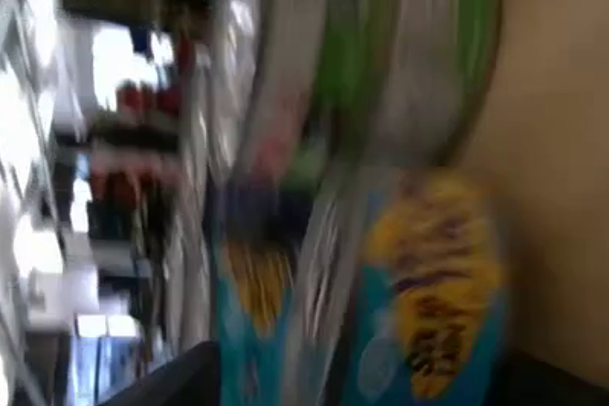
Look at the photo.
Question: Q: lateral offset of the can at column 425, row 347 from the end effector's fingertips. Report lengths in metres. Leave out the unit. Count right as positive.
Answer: 0.012

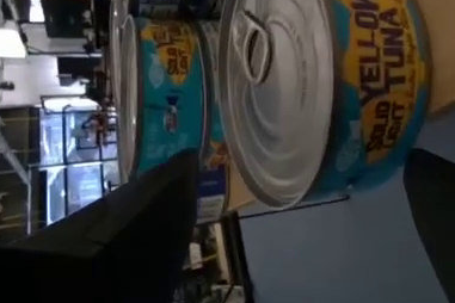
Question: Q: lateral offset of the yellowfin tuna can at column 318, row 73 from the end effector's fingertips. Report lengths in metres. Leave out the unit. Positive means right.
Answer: 0.003

